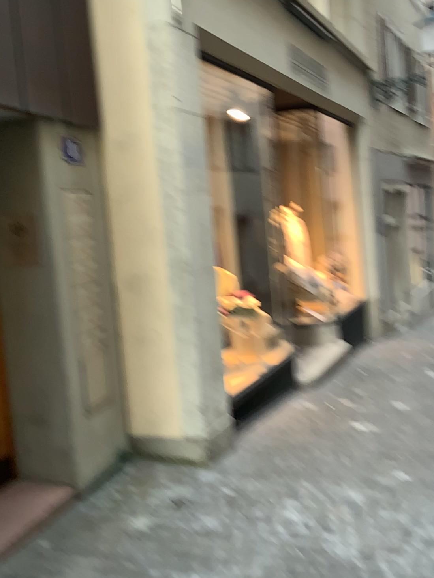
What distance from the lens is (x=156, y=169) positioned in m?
4.01

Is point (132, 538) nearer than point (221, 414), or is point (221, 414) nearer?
point (132, 538)

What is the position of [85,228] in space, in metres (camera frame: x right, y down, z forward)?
(-0.82, -0.38, 3.95)

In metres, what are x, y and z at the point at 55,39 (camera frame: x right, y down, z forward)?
(-0.93, -1.44, 3.60)

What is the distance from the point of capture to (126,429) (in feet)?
14.3

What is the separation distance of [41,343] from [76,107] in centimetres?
143

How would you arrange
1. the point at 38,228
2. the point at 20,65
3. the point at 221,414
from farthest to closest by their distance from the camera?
the point at 221,414
the point at 38,228
the point at 20,65

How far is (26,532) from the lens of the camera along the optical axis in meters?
3.31

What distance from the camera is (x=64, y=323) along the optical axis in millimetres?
3717

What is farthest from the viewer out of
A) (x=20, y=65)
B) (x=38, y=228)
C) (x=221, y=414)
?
(x=221, y=414)

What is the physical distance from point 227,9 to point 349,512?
3545mm

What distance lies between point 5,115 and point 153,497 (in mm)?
2309

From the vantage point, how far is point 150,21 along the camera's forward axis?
390cm

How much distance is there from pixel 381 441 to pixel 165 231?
7.05 ft

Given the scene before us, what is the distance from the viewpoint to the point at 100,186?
4.14 m

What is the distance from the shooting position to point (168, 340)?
4.16m

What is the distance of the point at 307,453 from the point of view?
4.38 meters

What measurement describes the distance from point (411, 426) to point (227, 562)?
2335 millimetres

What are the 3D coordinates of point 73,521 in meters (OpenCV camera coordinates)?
(-0.77, 1.25, 3.50)

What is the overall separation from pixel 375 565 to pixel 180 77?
296cm

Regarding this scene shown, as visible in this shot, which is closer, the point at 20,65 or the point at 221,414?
the point at 20,65

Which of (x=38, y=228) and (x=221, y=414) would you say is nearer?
(x=38, y=228)

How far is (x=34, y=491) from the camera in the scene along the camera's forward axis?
3725 mm
